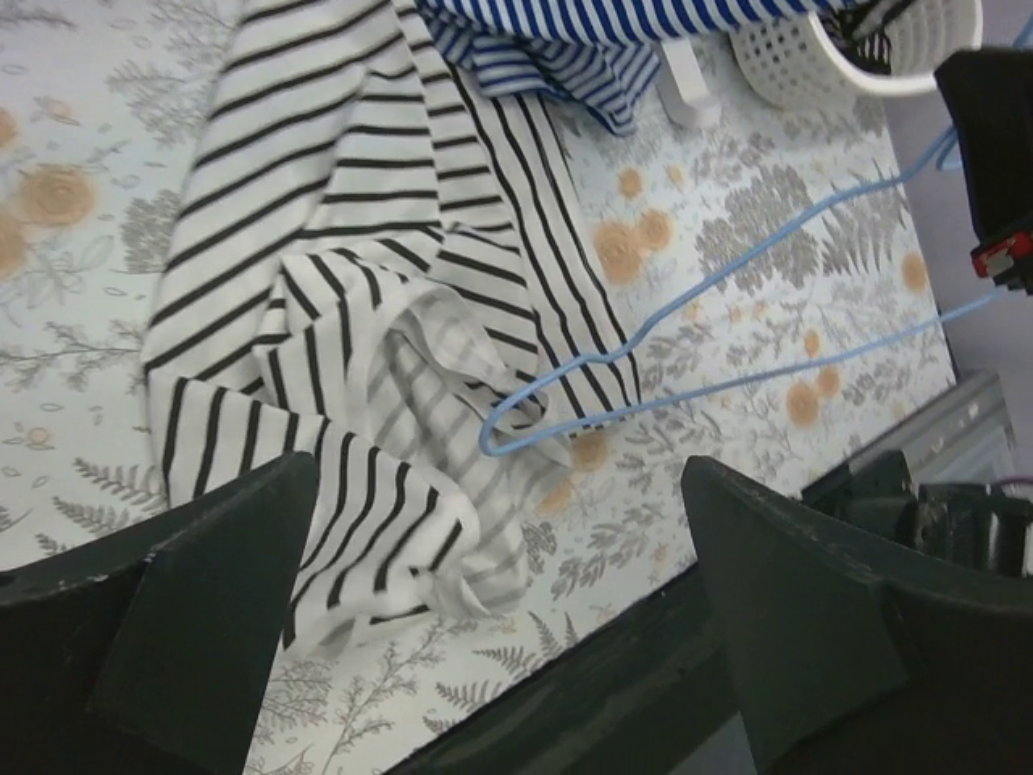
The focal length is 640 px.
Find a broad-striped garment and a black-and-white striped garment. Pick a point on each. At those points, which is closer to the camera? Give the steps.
Broad-striped garment: at (489, 33), depth ≈ 38.6 cm
Black-and-white striped garment: at (378, 270), depth ≈ 32.9 cm
Depths: 32.9 < 38.6
Closer: black-and-white striped garment
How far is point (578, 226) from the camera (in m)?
0.437
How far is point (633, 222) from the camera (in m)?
0.462
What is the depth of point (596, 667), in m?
0.427
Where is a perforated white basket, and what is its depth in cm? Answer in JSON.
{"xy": [791, 63], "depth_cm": 47.0}
